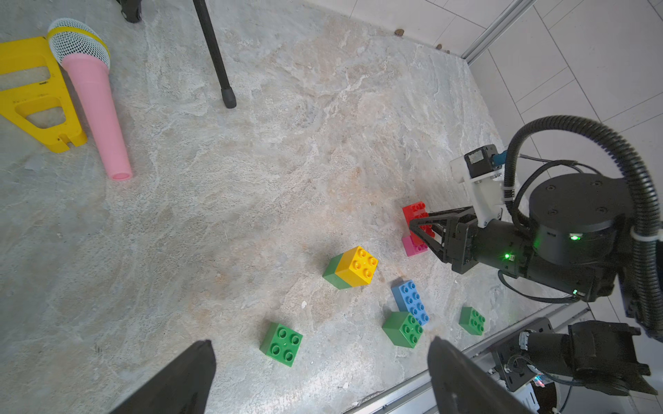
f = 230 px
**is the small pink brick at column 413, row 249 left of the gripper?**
No.

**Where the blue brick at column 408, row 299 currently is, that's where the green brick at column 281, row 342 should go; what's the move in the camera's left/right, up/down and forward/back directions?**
Right by 17.0 centimeters, up by 1.0 centimeters and forward by 9.8 centimeters.

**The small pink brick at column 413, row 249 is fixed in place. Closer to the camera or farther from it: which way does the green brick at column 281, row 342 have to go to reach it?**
Farther.

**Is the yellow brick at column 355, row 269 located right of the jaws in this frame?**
Yes.

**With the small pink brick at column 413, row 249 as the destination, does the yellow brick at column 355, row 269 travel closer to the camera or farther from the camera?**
Farther.

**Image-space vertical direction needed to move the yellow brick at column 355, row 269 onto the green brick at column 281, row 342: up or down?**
Down.

